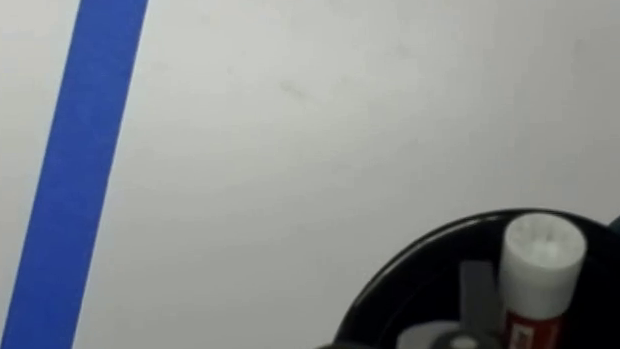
(1) Which has more distance from the camera: the marker seen at (543, 265) or the spot at (77, 232)?
Solution: the spot at (77, 232)
(2) What distance is the spot at (35, 304) from the camera at? (Unit: inches)
Solution: ~10.8 in
(3) Next, the distance between the marker seen at (543, 265) and the spot at (293, 293). (Unit: inches)
Solution: ~5.0 in
(4) What distance separates the spot at (13, 147) from the camera? (Unit: inches)
Solution: ~11.3 in
(5) what is distance between the spot at (77, 232) and the spot at (35, 304)
(Unit: inches)
Solution: ~1.1 in
(6) Measure the spot at (243, 3) to the spot at (13, 147), straight line. (Unit: inches)
Solution: ~3.8 in
(7) Looking at this photo, what's the depth of the spot at (243, 3)? (Unit: inches)
Solution: ~11.3 in
(8) camera to the spot at (593, 202) distance pls
(Unit: inches)
Solution: ~10.2 in
